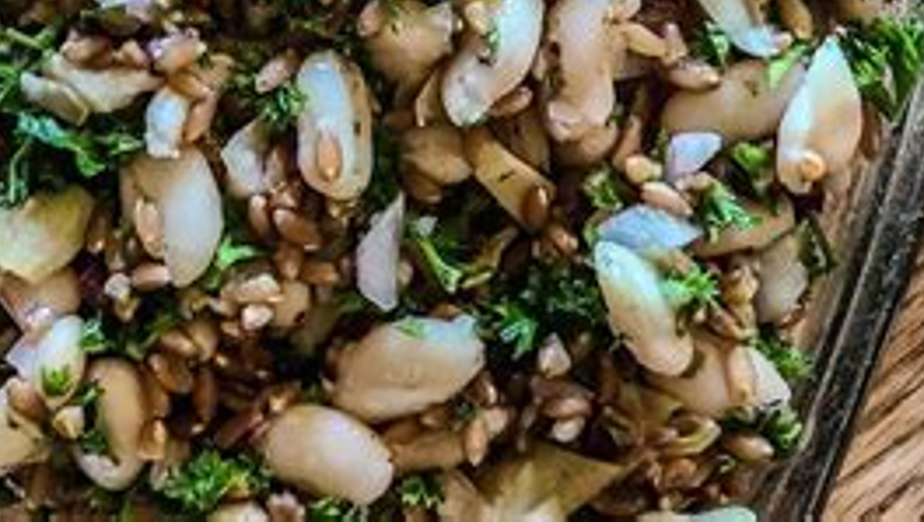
In reality, the diced red onion near (379, 257) is 5 mm wide.
Taking its longest dimension, the diced red onion near (379, 257) measures about 12 mm.
Between the cannellini bean near (495, 50) and the diced red onion near (379, 257), the distance is 28 mm.
The scene depth at the cannellini bean near (495, 50) is 467 mm.
